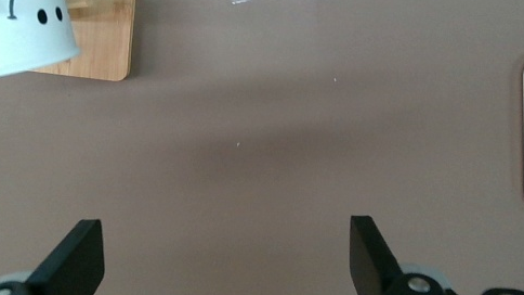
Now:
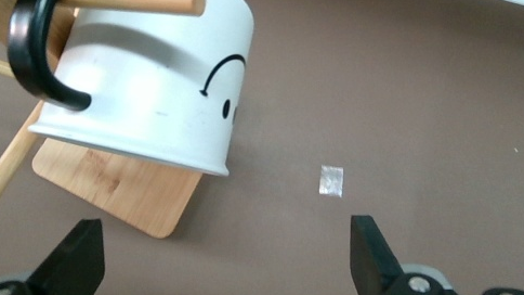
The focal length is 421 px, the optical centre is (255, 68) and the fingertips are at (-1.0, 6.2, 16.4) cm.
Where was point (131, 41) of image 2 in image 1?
out of view
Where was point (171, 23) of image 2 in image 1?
out of view
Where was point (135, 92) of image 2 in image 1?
out of view
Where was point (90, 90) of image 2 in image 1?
out of view
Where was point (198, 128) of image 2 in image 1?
[22, 42]
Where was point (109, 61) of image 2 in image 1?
out of view
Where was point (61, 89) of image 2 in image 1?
out of view
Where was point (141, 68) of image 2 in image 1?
out of view
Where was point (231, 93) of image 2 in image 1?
[42, 3]
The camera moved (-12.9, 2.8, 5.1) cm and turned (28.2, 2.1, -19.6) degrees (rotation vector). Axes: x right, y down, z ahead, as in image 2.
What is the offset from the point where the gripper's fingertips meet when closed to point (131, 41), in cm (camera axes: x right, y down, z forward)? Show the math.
Same point in image 1: out of view, so can't triangulate
Estimated depth ~ 17.3 cm
Right of the camera = (x - centre x) * depth / focal length = (131 - 255) * 17.3 / 421 = -5.1 cm
Down from the camera = (y - centre y) * depth / focal length = (41 - 68) * 17.3 / 421 = -1.1 cm
Offset = (right, down, depth) - fingertips = (-5.1, -1.1, 17.3) - (-1.0, 6.2, 16.4) = (-4.1, -7.3, 0.9) cm
Would the fingertips close on that exact spot? no
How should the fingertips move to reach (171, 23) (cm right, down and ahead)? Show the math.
Same point in image 1: out of view, so can't triangulate
Estimated depth ~ 17.8 cm
Right of the camera = (x - centre x) * depth / focal length = (171 - 255) * 17.8 / 421 = -3.6 cm
Down from the camera = (y - centre y) * depth / focal length = (23 - 68) * 17.8 / 421 = -1.9 cm
Offset = (right, down, depth) - fingertips = (-3.6, -1.9, 17.8) - (-1.0, 6.2, 16.4) = (-2.6, -8.1, 1.4) cm
Would the fingertips close on that exact spot? no
